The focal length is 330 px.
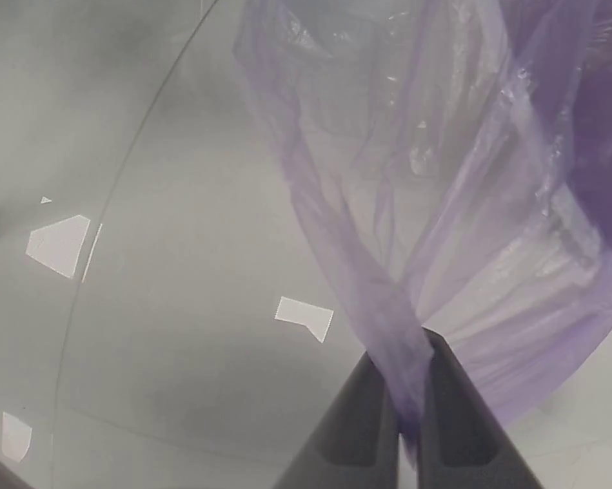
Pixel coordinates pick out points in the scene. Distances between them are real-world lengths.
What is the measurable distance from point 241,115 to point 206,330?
0.628 ft

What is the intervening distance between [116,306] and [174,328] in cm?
5.4

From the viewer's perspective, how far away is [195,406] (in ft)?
1.029

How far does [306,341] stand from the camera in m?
0.325

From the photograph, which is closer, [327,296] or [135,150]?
[135,150]

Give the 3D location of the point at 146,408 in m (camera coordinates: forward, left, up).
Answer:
(0.306, 0.154, -0.156)

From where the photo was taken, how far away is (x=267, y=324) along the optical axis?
1.038 feet

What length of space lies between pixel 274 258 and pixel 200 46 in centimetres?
20.4

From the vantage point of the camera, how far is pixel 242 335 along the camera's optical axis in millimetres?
314

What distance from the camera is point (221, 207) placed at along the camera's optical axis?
11.67 inches

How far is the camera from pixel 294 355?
324mm

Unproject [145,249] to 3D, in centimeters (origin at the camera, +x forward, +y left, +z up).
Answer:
(29.0, 13.9, -0.8)

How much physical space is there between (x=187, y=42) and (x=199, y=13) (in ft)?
0.103

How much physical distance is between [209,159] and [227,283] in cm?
10.8

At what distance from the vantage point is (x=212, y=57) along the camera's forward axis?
275 mm

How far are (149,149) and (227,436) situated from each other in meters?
0.271

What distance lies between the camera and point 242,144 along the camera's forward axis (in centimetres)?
29.2

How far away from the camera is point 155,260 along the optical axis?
0.293m

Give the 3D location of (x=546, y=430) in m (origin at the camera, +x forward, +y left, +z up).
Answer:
(0.415, -0.344, -0.316)
